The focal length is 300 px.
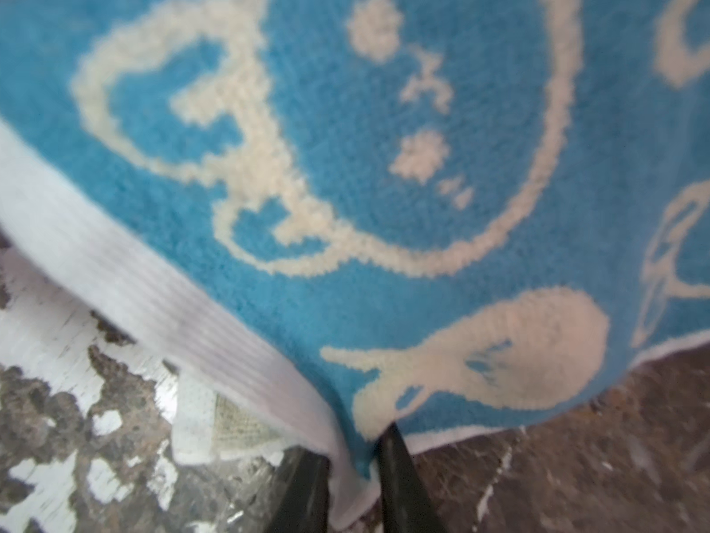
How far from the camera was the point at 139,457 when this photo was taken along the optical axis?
9.7 cm

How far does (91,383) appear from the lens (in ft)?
0.325

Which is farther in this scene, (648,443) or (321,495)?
(648,443)

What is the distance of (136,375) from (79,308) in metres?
0.029

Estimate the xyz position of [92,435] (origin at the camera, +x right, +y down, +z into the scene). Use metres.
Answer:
(-0.086, 0.052, 0.098)

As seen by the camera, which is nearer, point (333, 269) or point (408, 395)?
point (333, 269)

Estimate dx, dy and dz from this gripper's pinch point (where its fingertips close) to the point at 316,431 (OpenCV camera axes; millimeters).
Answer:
(-9, -10, -16)

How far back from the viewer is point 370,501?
95mm

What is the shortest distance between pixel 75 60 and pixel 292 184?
35 mm

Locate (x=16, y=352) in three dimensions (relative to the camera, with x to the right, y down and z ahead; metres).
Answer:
(-0.114, 0.027, 0.100)

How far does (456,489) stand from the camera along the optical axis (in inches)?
3.84

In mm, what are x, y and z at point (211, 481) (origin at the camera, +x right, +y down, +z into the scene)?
(-47, 65, 97)

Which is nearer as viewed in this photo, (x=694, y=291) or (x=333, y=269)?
(x=333, y=269)

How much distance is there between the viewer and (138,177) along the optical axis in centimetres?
5.1

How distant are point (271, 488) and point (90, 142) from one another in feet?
0.329

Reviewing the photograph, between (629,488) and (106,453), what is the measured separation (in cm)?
17.2

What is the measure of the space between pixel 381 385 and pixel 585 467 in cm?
8.0

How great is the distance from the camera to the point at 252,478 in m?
0.097

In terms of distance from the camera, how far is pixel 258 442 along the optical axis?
9.5 centimetres

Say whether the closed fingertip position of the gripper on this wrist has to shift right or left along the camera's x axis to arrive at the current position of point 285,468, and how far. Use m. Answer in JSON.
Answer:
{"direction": "left", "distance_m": 0.021}

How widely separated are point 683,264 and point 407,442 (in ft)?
0.284

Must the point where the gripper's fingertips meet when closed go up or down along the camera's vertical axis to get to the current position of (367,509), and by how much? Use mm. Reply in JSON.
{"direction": "down", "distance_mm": 22}

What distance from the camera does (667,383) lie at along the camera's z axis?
101 millimetres

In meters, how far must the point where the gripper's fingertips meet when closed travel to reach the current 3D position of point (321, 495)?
0.026

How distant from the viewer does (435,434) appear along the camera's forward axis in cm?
9.2
